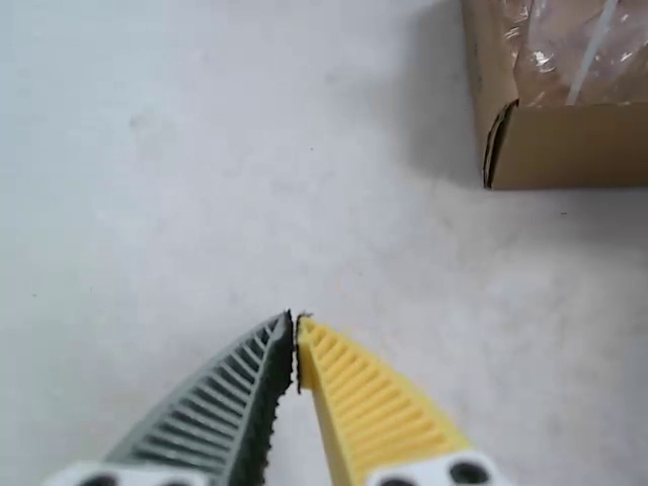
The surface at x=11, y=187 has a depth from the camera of 11 inches.
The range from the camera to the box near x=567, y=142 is 7 inches.
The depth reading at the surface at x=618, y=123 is 7 inches.
